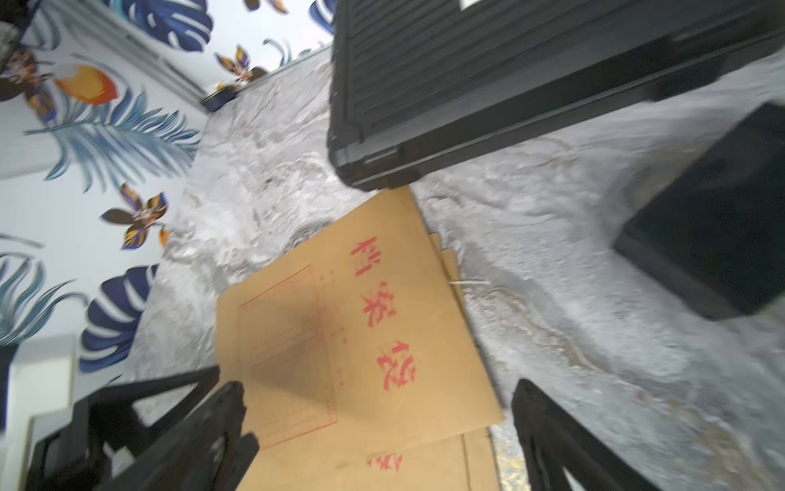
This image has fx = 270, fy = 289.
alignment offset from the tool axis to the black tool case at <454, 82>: Right 6.4 centimeters, up 9.6 centimeters.
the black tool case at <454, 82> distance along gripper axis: 21.8 centimeters.
